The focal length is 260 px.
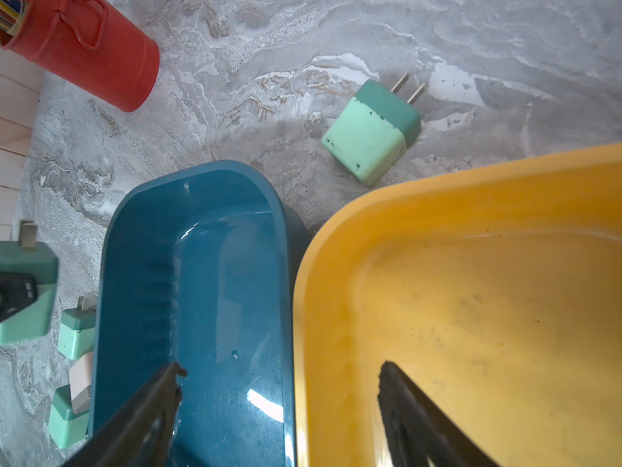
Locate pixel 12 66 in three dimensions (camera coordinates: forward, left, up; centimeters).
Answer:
(41.9, 54.9, 28.7)

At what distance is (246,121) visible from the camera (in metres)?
0.234

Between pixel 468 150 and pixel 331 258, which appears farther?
pixel 468 150

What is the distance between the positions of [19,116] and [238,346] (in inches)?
24.38

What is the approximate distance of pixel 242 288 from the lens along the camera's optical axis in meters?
0.214

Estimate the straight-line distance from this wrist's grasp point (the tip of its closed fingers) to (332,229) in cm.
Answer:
6.1

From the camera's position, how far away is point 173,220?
0.749ft

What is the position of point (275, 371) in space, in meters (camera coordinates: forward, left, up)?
(0.194, 0.027, -0.095)

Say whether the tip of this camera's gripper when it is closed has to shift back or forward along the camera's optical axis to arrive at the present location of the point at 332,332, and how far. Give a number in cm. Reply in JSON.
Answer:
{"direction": "forward", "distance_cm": 5.4}

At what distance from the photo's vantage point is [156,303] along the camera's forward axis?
0.750 ft

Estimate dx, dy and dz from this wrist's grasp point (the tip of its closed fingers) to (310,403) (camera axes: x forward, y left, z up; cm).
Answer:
(2.6, -0.9, -2.3)

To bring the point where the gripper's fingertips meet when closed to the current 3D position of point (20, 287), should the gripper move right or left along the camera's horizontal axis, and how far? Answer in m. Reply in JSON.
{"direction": "left", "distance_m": 0.139}

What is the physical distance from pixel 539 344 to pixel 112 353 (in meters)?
0.278

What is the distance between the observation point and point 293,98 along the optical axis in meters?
0.216

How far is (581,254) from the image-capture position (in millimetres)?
138

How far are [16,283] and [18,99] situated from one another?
22.55 inches

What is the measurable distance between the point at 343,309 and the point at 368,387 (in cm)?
4.8

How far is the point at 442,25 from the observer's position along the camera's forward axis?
17.5cm

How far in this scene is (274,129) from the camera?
0.220m

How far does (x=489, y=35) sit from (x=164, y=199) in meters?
0.240

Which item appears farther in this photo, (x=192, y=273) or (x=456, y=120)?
(x=192, y=273)

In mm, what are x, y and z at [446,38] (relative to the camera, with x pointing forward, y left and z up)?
(173, -84, 114)

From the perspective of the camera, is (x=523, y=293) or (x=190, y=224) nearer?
(x=523, y=293)

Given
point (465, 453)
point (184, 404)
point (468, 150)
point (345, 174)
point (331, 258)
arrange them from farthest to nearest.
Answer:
point (184, 404) > point (345, 174) > point (468, 150) > point (331, 258) > point (465, 453)

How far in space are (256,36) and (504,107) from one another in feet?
0.685

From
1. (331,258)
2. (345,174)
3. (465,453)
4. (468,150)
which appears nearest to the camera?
(465,453)

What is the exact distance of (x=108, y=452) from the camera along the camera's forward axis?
2.18 inches
